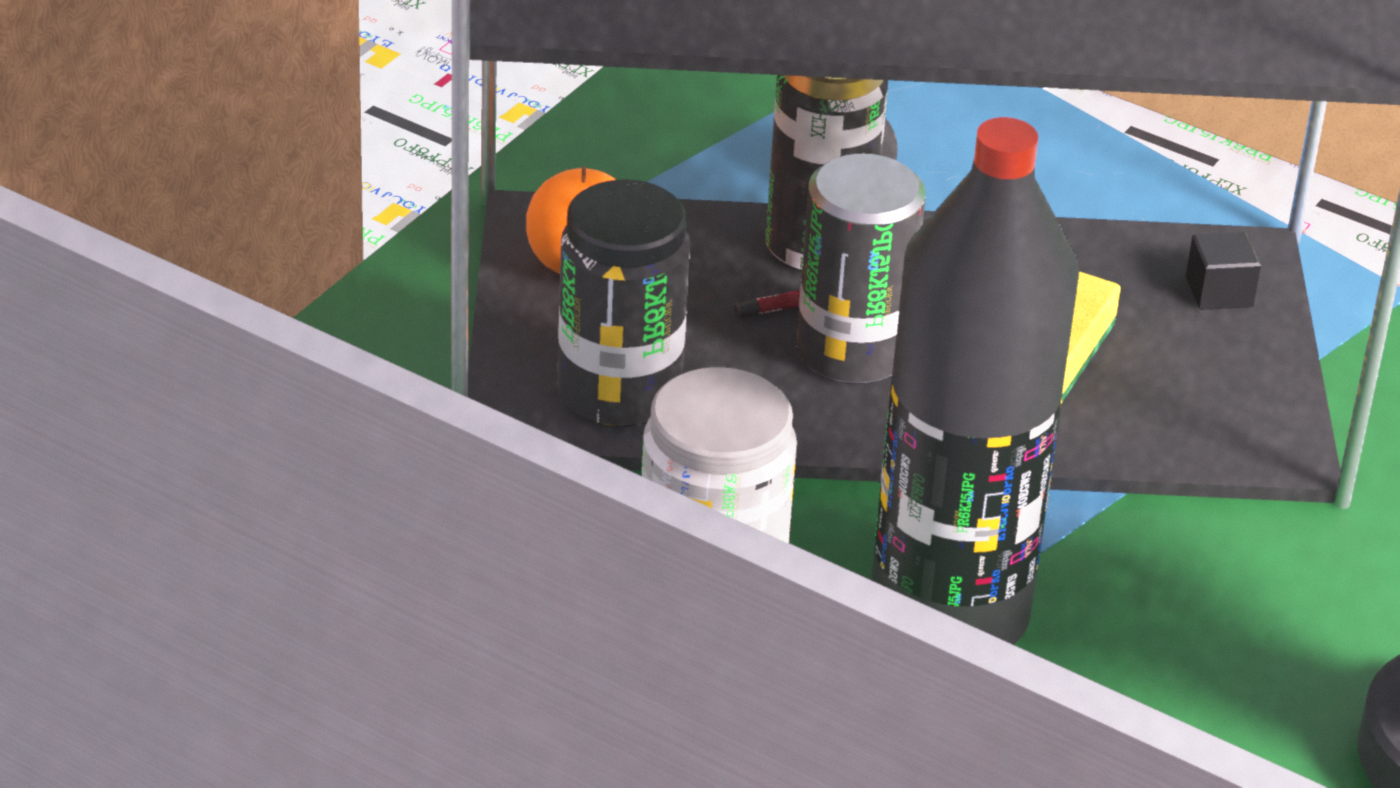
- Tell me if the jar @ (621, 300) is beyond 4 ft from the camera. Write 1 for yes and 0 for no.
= 1
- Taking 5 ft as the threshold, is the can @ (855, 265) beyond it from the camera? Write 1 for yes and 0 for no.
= 1
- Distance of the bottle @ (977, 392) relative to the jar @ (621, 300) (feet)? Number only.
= 0.8
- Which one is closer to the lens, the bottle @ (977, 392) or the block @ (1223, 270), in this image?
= bottle
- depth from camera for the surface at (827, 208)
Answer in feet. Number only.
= 6.5
